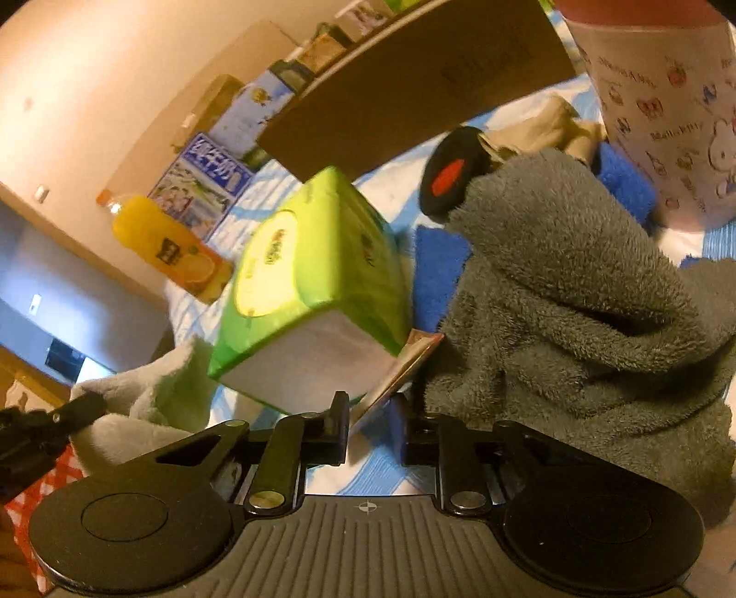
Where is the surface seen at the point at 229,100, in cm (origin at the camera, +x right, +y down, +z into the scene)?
(-61.4, -97.5, 122.6)

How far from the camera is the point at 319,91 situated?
284 millimetres

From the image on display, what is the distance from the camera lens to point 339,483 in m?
0.185

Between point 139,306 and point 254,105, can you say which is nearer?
point 254,105

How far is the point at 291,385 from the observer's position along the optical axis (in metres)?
0.183

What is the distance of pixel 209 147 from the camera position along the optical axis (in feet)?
2.647

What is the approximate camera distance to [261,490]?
6.0 cm

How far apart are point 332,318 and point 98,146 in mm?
1856

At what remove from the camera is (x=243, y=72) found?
1.364 m

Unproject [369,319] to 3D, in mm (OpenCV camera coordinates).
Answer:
(1, 1, 155)

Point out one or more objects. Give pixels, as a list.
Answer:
- grey fleece cloth (575, 295)

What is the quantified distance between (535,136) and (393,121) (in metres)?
0.214

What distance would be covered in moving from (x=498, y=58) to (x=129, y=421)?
1.293 feet

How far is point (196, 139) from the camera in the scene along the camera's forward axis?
77.8 centimetres

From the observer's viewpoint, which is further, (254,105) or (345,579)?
(254,105)

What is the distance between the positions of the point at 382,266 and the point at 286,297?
0.226ft

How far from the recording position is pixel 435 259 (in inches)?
8.53

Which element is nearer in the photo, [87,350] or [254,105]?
[254,105]
